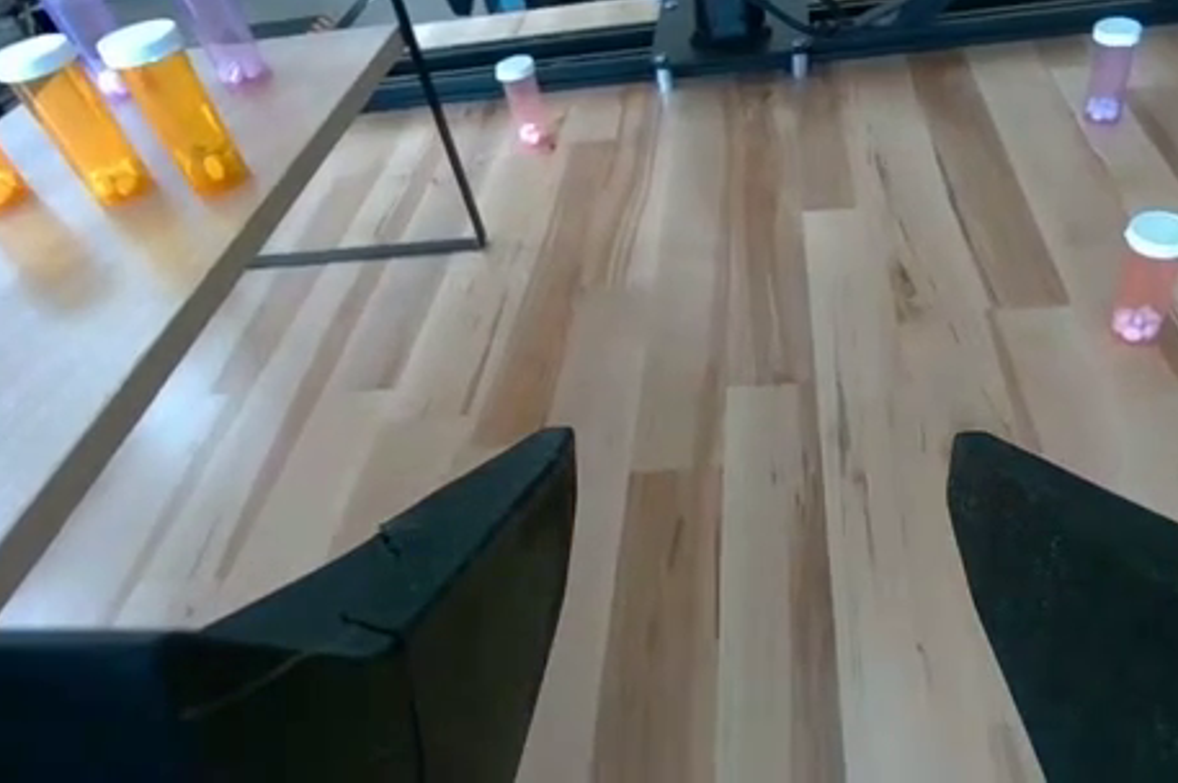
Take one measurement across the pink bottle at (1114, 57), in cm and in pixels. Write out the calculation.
Real span ≈ 6.6 cm
Edges: (1107, 123), (1119, 18)
Apparent span = √((1119 − 1107)² + (123 − 18)²) = 106 px
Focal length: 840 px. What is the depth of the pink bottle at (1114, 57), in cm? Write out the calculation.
Distance = focal length × real span ÷ apparent span = 840 × 6.6 ÷ 106 = 52.3 cm
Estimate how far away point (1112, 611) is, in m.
0.07
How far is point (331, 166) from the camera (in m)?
0.65
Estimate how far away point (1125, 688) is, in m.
0.07
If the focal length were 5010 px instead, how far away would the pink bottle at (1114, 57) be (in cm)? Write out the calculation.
Distance = focal length × real span ÷ apparent span = 5010 × 6.6 ÷ 106 = 311.9 cm
